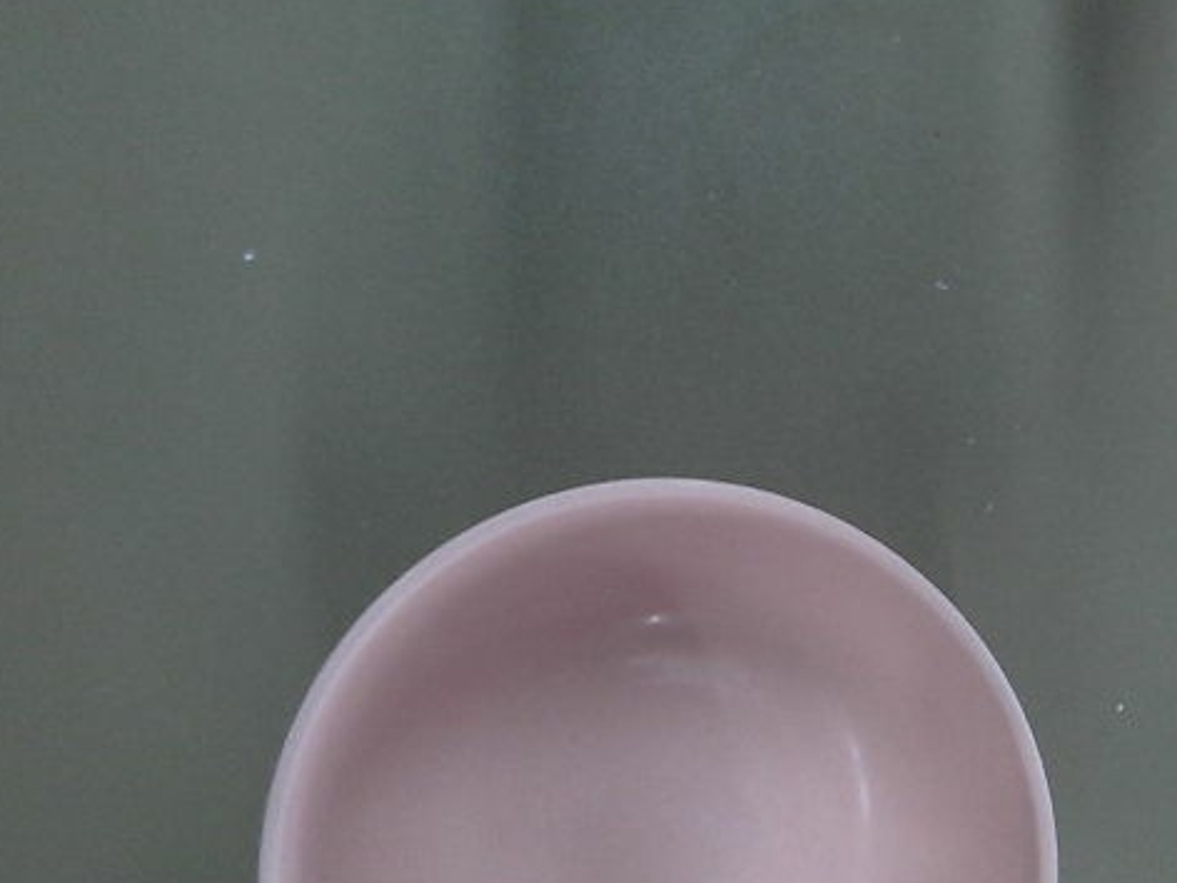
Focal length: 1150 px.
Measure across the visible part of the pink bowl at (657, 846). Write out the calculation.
True size ≈ 12.1 cm
Edge pixels: (268, 813), (1051, 813)
Size in pixels = 1051 − 268 = 783 px
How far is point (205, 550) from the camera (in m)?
0.226
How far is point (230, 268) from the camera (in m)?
0.227
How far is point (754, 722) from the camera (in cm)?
22.9
